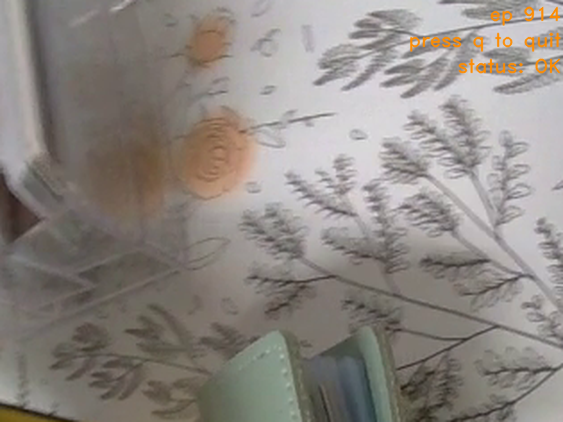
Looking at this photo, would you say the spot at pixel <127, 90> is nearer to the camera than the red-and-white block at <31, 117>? no
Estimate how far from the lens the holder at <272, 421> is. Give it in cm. 14.6 centimetres
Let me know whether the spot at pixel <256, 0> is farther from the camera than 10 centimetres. yes
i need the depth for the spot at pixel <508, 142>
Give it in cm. 17.3 centimetres
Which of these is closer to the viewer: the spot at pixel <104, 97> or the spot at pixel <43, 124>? the spot at pixel <43, 124>
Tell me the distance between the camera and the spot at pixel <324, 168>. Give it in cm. 20.2 centimetres
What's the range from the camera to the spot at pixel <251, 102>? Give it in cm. 22.2 centimetres
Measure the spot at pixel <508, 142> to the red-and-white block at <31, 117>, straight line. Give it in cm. 11.2 centimetres
